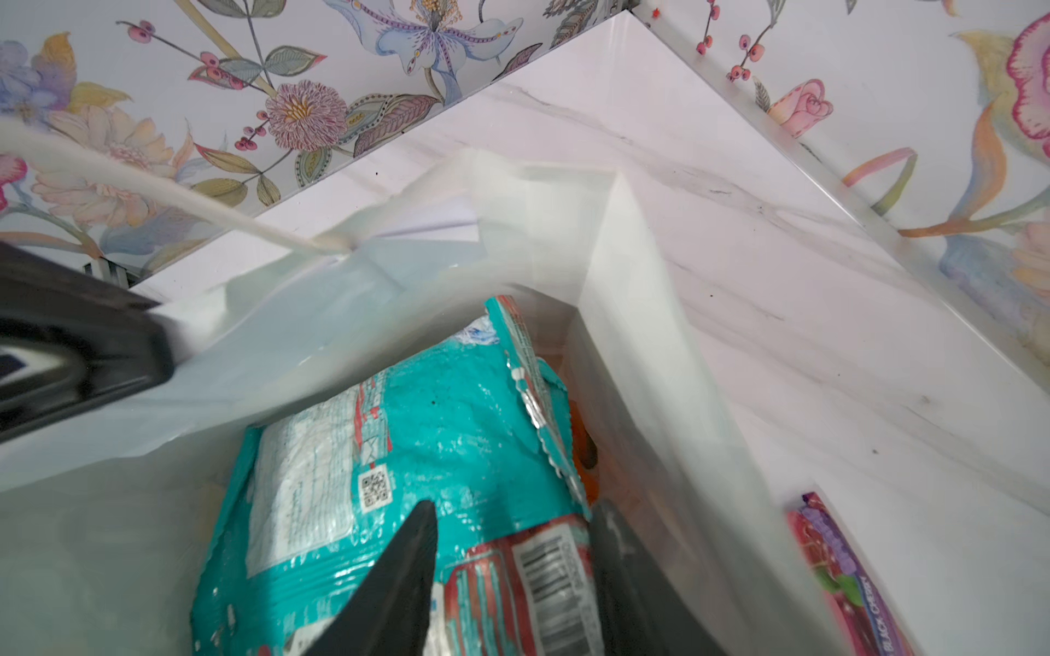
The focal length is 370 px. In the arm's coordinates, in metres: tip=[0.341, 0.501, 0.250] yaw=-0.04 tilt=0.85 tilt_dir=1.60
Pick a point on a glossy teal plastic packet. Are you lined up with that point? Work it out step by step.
Glossy teal plastic packet: at (454, 420)
Where the gripper would land if lowered vertically: (512, 512)
Offset right in the image ≈ -0.019 m
Offset up in the image ≈ 0.025 m
Image right, in the arm's axes = (cos(yaw), sin(yaw)) = (cos(-0.04), sin(-0.04)) = (0.999, -0.040)
Image up, in the arm's axes = (-sin(yaw), cos(yaw)) = (0.040, 0.999)
Move = offset right * image right + offset up * image up = -0.019 * (0.999, -0.040) + 0.025 * (0.040, 0.999) = (-0.018, 0.026) m
New position = tip + move = (0.341, 0.501) + (-0.018, 0.026) = (0.323, 0.527) m
Length of the move = sqrt((-0.018)^2 + 0.026^2) = 0.032 m
Lined up (within 0.02 m)? 0.032 >= 0.02, so no
